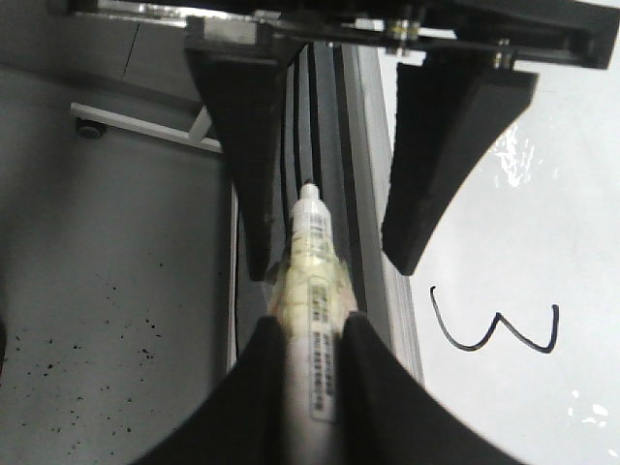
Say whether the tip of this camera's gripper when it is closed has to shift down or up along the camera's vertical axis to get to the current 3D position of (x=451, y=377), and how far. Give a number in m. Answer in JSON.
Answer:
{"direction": "down", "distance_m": 0.072}

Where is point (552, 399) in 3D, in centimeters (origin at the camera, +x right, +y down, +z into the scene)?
(14.4, 10.7, 28.9)

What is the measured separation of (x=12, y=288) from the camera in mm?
951

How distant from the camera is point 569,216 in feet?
1.061

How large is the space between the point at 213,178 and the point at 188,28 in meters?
1.191

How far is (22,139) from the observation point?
1.081 m

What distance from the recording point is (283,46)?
11.0 centimetres

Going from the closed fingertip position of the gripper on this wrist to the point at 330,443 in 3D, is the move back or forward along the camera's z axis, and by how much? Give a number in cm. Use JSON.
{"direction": "back", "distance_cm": 2.8}

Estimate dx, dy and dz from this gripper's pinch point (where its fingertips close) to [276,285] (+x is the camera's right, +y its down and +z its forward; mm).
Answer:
(-12, -13, 21)

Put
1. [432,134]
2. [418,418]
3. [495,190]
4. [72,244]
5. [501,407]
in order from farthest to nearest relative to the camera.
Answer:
[72,244] → [495,190] → [501,407] → [432,134] → [418,418]

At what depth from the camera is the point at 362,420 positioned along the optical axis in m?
0.081

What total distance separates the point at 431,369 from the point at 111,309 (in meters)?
0.868

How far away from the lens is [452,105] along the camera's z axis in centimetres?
13.3

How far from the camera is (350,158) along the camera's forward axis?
48.2cm

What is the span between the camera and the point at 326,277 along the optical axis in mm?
130

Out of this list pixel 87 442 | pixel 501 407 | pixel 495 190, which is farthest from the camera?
pixel 87 442

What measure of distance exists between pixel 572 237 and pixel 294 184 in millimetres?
348

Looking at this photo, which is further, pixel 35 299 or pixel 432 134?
pixel 35 299

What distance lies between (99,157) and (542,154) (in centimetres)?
106.5

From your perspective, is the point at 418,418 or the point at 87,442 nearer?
the point at 418,418

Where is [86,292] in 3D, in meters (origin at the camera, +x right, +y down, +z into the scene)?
(-0.482, 0.148, 1.014)

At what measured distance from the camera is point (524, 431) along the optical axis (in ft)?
0.951

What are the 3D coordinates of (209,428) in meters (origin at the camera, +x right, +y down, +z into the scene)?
(-0.015, 0.030, 0.070)

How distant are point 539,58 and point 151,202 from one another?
1.143 meters

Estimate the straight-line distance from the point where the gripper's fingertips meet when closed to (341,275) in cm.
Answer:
2.6

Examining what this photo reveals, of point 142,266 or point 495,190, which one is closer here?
point 495,190

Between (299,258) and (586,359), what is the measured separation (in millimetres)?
238
